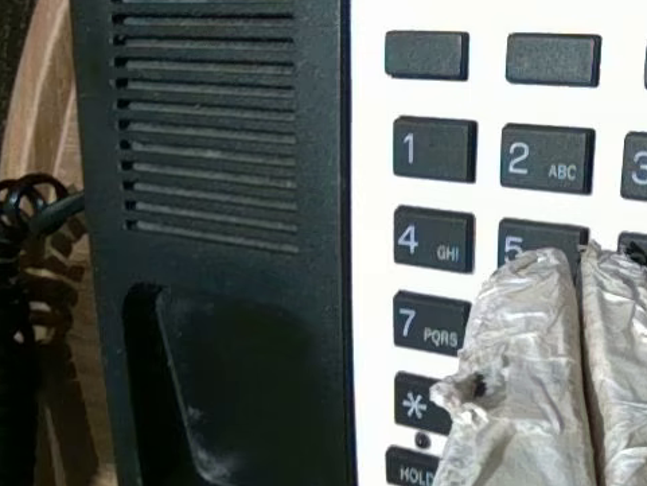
Query: At what distance from the camera does the spot at column 607, row 177 appear? I need it in millimetres. Use a full sentence.
Result: Relative to the camera, the spot at column 607, row 177 sits at a depth of 128 mm.
Query: Locate any keys with one point.
Result: column 548, row 158
